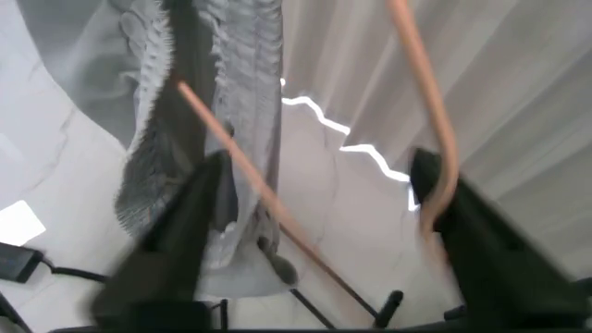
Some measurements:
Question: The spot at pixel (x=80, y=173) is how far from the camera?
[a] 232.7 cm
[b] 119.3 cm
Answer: b

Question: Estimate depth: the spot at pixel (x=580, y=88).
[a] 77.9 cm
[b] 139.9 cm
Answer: a

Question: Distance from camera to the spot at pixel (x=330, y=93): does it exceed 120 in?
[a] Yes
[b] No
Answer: b

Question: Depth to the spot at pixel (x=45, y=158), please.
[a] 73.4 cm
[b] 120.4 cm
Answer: b

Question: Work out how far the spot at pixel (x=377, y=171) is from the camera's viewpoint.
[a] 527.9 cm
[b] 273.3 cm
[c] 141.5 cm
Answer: c

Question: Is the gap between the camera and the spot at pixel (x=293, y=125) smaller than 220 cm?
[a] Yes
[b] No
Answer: a

